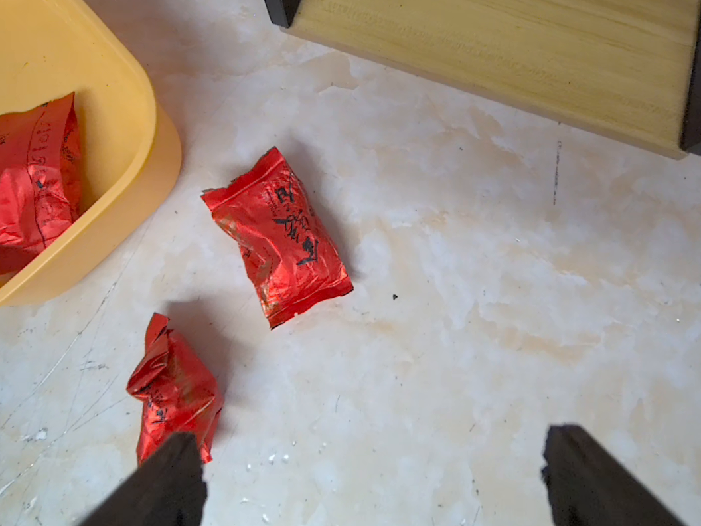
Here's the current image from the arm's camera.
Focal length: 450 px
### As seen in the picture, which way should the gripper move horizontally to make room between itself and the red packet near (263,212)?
right

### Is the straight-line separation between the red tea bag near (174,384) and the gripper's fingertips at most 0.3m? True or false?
True

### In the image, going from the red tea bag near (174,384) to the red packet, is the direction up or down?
up

